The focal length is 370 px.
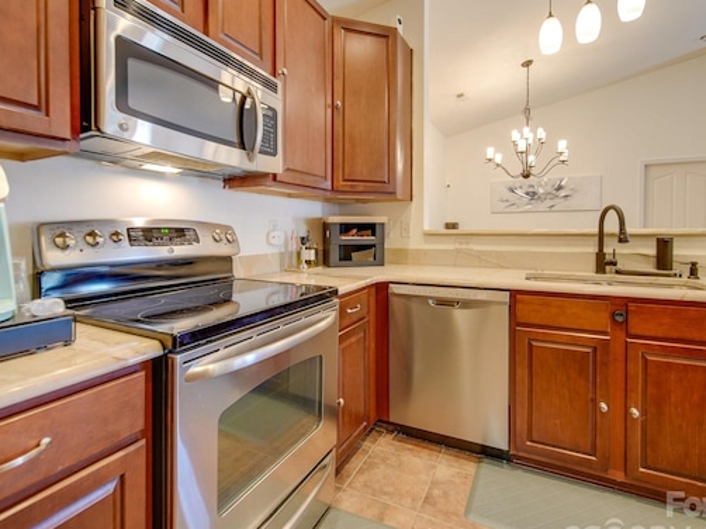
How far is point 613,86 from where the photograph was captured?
4983 millimetres

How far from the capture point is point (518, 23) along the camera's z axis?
2.98 m

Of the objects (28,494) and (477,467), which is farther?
(477,467)

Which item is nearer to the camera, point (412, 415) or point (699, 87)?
point (412, 415)

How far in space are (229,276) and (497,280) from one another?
1254mm

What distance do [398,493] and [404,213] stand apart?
1.60 metres

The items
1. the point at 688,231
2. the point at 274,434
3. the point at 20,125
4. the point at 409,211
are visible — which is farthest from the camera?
the point at 409,211

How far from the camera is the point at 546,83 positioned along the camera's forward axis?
4550mm

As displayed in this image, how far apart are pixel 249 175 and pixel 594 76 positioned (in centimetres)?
515

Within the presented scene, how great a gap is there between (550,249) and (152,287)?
2.03 m

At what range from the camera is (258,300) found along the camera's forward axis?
1256 millimetres

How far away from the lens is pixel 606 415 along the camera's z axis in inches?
61.7

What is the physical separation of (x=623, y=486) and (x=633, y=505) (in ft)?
0.23

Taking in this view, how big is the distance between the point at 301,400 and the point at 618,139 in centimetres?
577

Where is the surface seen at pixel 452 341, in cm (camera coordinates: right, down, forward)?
(49, 37, 183)

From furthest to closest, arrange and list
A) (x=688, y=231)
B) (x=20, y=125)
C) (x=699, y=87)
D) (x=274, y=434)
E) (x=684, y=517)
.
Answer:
(x=699, y=87)
(x=688, y=231)
(x=684, y=517)
(x=274, y=434)
(x=20, y=125)

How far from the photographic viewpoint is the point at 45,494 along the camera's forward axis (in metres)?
0.69

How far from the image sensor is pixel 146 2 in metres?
1.03

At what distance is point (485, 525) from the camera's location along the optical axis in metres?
1.47

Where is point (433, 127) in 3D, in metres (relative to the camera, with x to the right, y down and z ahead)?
(1.26, -2.15, 5.53)

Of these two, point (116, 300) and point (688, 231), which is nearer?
point (116, 300)

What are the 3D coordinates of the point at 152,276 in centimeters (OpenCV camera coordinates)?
(-74, 4, 139)

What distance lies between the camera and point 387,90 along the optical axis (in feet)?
7.19
